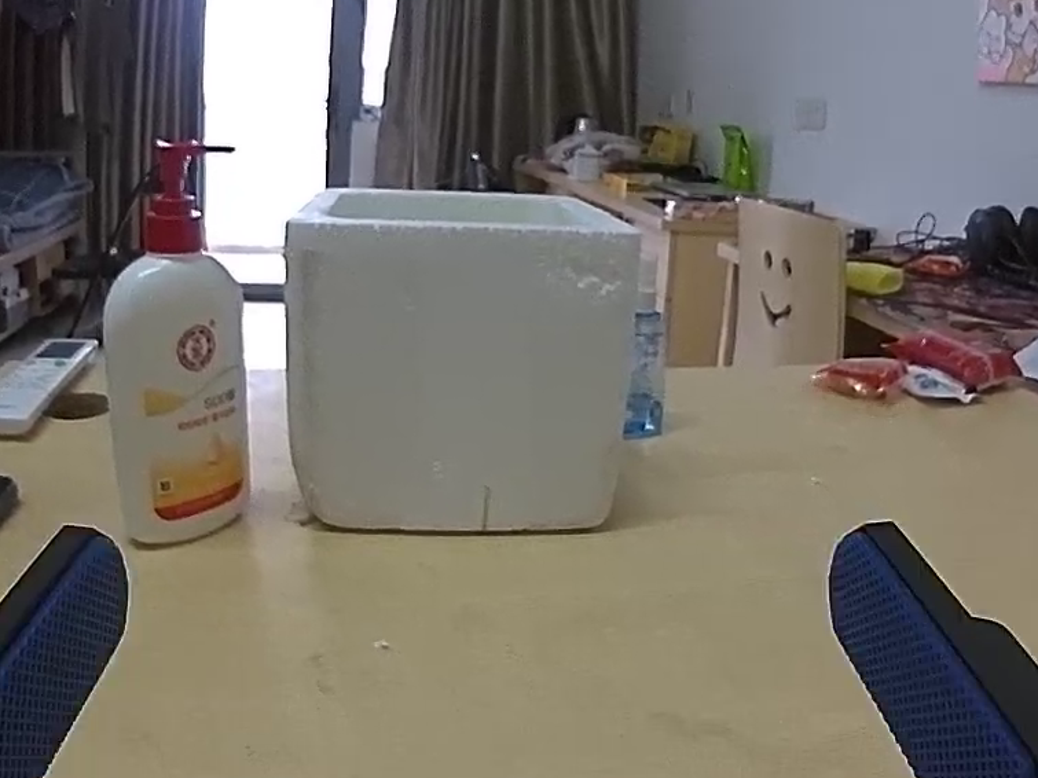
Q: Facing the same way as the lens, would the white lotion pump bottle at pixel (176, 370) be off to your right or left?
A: left
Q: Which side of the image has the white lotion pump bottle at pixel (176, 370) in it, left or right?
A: left
